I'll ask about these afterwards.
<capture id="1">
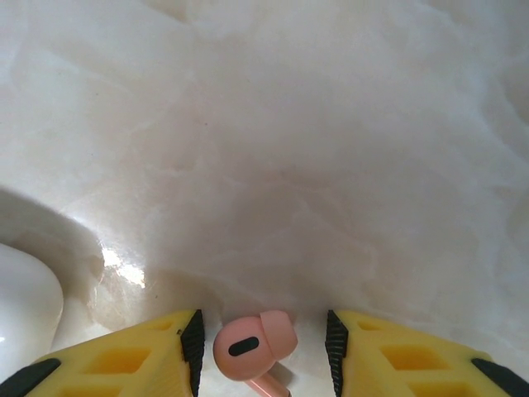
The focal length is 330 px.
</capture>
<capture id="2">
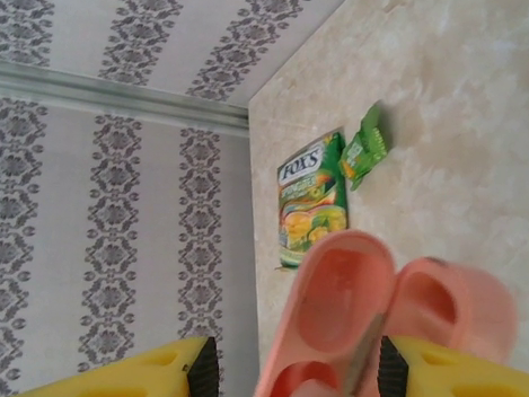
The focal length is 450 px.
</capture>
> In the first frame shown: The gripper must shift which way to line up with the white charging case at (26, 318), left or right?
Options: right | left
left
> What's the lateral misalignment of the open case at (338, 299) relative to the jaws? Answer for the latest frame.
right: 9 mm
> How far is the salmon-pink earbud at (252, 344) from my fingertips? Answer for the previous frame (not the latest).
9 mm
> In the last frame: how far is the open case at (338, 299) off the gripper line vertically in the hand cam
up: 5 mm
